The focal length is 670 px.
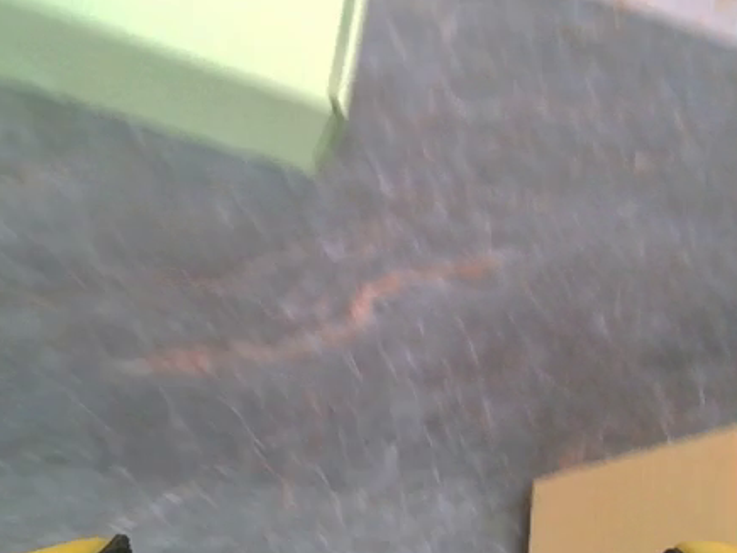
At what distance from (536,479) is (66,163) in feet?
0.755

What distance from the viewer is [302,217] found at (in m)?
0.298

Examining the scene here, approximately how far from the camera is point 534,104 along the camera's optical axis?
393mm

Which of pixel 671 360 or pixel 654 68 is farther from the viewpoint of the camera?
pixel 654 68

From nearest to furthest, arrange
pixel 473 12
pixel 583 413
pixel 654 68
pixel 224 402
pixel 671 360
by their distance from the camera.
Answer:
pixel 224 402 → pixel 583 413 → pixel 671 360 → pixel 473 12 → pixel 654 68

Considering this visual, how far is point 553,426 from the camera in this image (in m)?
0.288

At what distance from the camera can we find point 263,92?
0.906 feet

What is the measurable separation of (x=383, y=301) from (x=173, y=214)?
94mm

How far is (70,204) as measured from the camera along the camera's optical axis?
263 millimetres

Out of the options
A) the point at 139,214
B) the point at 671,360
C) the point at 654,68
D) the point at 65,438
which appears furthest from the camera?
the point at 654,68

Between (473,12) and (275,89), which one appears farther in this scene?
(473,12)

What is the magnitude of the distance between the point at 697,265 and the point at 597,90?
0.418 ft

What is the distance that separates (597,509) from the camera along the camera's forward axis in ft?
0.719

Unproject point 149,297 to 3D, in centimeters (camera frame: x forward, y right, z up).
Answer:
(25.5, -8.3, -0.8)

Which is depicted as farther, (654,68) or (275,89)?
(654,68)

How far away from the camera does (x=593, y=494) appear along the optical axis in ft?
0.735

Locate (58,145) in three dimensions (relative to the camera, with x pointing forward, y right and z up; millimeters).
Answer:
(275, -125, 52)

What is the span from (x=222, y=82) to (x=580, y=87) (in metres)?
0.242

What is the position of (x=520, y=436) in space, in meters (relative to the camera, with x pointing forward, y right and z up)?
(0.279, 0.065, -0.068)

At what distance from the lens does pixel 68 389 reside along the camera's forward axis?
22.9cm

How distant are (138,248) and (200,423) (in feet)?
0.245

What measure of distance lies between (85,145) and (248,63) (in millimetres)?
75

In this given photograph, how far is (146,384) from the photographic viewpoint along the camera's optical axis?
0.238 meters
